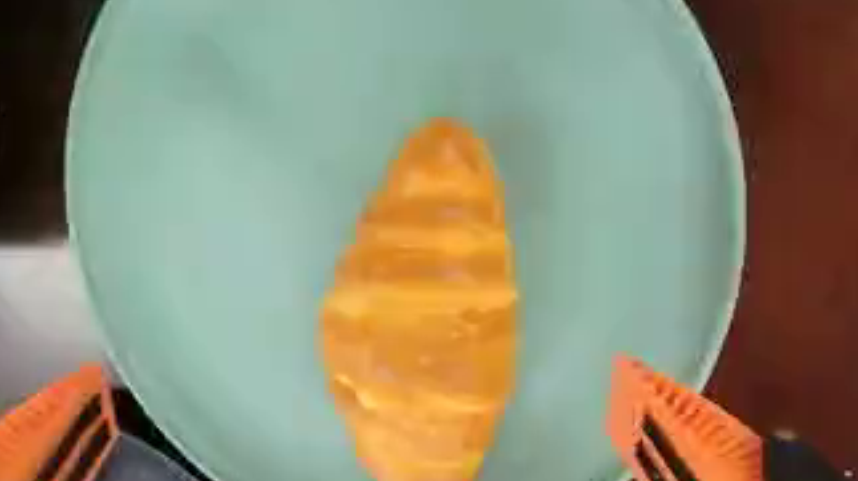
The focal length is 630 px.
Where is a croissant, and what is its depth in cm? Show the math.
Location: (418, 325)
Endpoints: (320, 324), (514, 324)
Span in the image = 514 - 320 = 194 px
Physical span: about 6.2 cm
Distance from the camera = focal length * physical span / span in the image = 630 * 6.2 / 194 = 20.1 cm
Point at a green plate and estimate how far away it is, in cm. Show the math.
Location: (205, 94)
Endpoints: (67, 193), (745, 193)
Span in the image = 745 - 67 = 678 px
Physical span: about 24.9 cm
Distance from the camera = focal length * physical span / span in the image = 630 * 24.9 / 678 = 23.1 cm
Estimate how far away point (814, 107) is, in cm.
18.1
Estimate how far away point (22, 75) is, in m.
0.292
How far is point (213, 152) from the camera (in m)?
0.247
